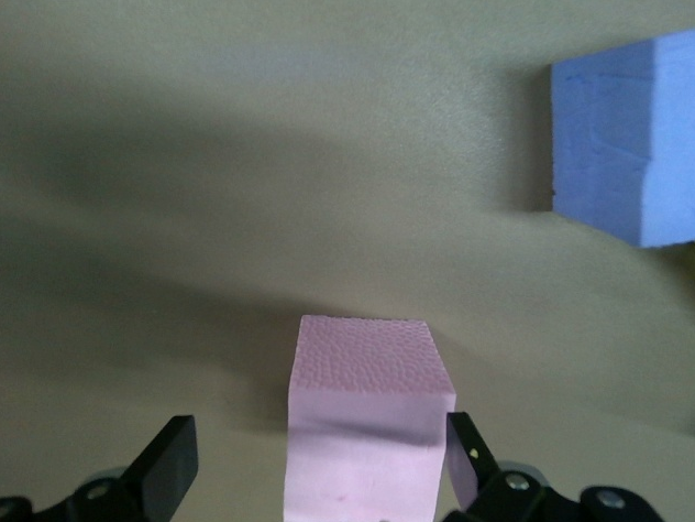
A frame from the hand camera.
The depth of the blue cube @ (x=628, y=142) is 13.3 centimeters.
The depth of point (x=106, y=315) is 19.9 centimeters.
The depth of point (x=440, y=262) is 19.5 centimeters.
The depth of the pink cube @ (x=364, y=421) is 15.0 centimeters.
